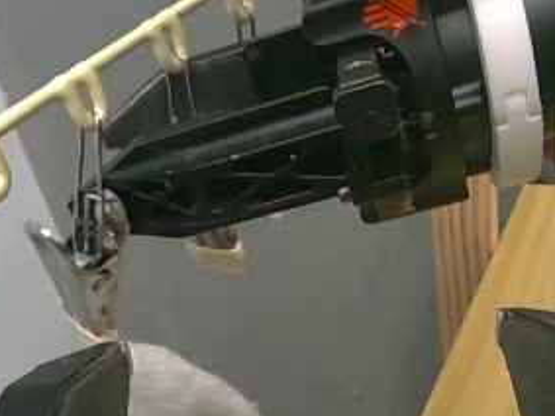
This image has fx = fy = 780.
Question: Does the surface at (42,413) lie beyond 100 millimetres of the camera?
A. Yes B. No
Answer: B

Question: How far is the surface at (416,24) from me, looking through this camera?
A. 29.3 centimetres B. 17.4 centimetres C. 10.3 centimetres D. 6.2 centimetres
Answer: B

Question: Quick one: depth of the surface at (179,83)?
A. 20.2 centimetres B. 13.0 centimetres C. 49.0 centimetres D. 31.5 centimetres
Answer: A

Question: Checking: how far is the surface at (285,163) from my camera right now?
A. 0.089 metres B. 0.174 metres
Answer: B

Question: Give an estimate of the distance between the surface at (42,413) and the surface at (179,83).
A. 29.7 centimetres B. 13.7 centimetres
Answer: B

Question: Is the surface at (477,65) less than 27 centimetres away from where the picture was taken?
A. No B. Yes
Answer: B

